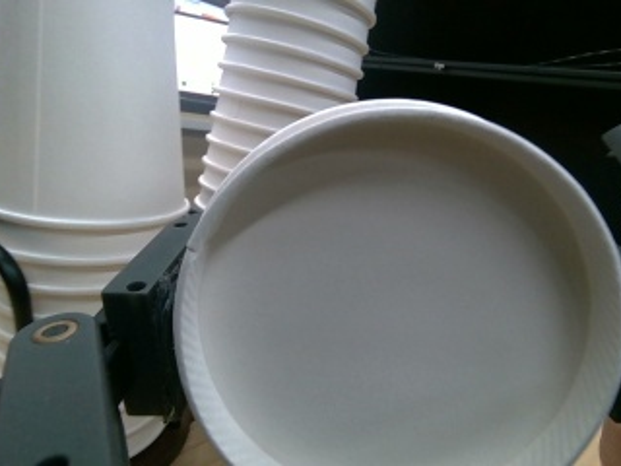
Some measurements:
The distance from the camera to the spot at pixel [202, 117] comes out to 68 in.
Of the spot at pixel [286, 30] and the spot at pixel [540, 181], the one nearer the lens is the spot at pixel [540, 181].
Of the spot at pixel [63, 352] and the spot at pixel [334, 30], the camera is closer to the spot at pixel [63, 352].
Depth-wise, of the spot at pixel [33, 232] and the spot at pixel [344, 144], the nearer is the spot at pixel [344, 144].
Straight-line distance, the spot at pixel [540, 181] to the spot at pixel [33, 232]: 7 in.
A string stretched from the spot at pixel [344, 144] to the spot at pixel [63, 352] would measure 2 in.
